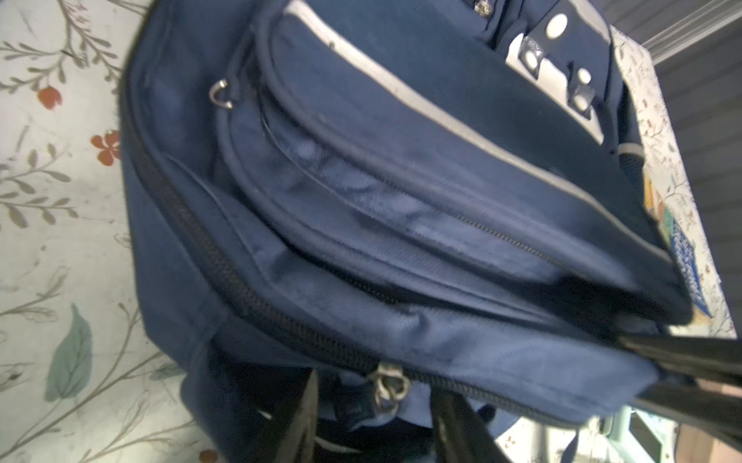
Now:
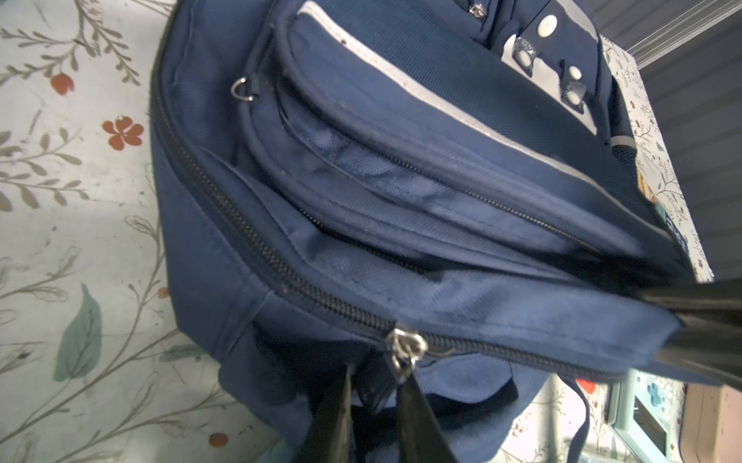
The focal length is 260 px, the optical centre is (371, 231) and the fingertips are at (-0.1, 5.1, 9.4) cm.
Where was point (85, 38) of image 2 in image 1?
[73, 49]
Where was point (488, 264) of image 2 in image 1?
[461, 302]
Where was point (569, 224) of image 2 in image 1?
[557, 253]
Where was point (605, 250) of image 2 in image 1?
[595, 280]
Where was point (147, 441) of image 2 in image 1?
[137, 459]
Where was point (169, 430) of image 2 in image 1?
[159, 448]
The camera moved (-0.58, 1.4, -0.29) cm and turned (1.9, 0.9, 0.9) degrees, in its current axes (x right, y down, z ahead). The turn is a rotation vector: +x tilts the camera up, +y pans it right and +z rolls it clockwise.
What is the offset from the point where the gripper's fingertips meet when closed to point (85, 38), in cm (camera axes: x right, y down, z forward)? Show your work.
In image 1: (73, 49)
Lens distortion: small
Without the rotation = (73, 49) rotated by (-1.9, -0.9, -0.9) degrees = (67, 63)
Disparity in y = 63 - 38 = 25 px
Pixels from centre = 63 - 231 = -168 px
Depth = (focal length × move down - pixels from centre × move ahead) / disparity = (260 × 1.4 - (-168) × (-0.29)) / 25 = (364 - 48.72) / 25 = 315.28 / 25 = 12.6 cm
Right of the camera ≈ -13.9 cm
Down from the camera ≈ -8.8 cm
From the fingertips = (right, down, depth) - fingertips = (-13.9, -8.8, 12.6) - (-0.1, 5.1, 9.4) = (-13.8, -13.9, 3.2) cm
If I closed now, would that point be between the fingertips? no
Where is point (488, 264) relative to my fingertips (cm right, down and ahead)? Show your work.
In image 1: (461, 302)
Lens distortion: small
Without the rotation = (461, 302) rotated by (-1.9, -0.9, -0.9) degrees = (458, 310)
Disparity in y = 310 - 264 = 46 px
Pixels from centre = 310 - 231 = 79 px
Depth = (focal length × move down - pixels from centre × move ahead) / disparity = (260 × 1.4 - 79 × (-0.29)) / 46 = (364 - (-22.91)) / 46 = 386.91 / 46 = 8.4 cm
Right of the camera = (x - centre x) × depth / focal length = (488 - 371) × 8.4 / 260 = 3.8 cm
Down from the camera = (y - centre y) × depth / focal length = (264 - 231) × 8.4 / 260 = 1.1 cm
From the fingertips = (right, down, depth) - fingertips = (3.8, 1.1, 8.4) - (-0.1, 5.1, 9.4) = (3.9, -4.0, -1.0) cm
If I closed now, would that point be between the fingertips? no
